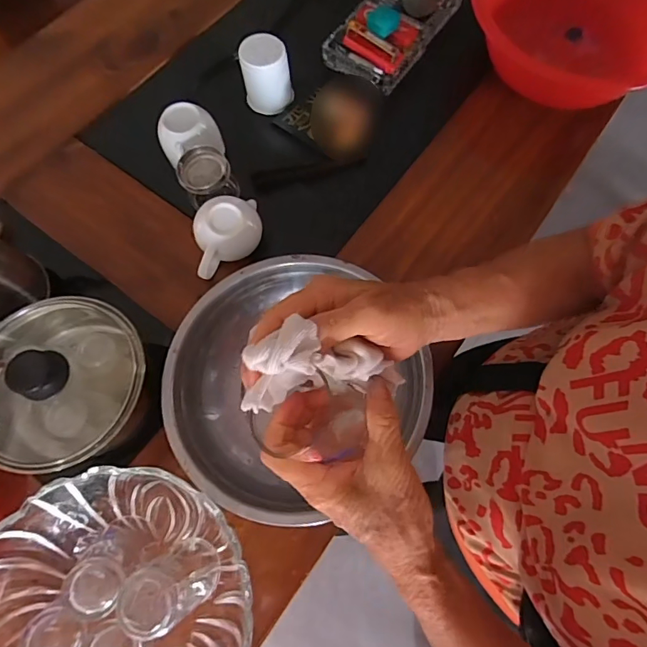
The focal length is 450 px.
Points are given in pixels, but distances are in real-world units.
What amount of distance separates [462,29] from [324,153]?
1.003ft

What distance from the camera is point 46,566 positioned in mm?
437

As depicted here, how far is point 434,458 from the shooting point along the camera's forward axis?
2.733ft

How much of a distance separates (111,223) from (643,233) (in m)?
0.587

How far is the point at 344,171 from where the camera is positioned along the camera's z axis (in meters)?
0.621

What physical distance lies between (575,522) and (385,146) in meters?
0.509

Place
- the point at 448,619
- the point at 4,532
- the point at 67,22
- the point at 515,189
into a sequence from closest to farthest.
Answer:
the point at 448,619 → the point at 4,532 → the point at 515,189 → the point at 67,22

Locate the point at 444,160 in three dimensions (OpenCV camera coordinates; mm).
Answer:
(168, -226, 605)

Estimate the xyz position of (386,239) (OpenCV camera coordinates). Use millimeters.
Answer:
(82, -108, 568)

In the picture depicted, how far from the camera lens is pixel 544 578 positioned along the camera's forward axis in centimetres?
30.1

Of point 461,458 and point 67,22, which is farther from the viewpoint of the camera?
point 67,22

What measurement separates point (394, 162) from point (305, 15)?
1.058 feet

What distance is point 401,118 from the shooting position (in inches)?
24.36

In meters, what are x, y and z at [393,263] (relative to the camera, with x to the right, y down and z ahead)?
(0.088, -0.075, 0.556)

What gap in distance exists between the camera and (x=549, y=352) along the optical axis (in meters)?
0.405

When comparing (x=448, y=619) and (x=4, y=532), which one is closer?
(x=448, y=619)

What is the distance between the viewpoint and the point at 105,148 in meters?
0.635

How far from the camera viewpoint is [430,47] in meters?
0.656

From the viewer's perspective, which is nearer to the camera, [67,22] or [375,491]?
[375,491]

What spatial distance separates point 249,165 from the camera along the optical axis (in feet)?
1.963

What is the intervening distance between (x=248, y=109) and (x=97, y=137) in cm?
20.7

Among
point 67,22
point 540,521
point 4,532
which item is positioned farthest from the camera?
point 67,22

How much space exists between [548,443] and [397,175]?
42.4cm
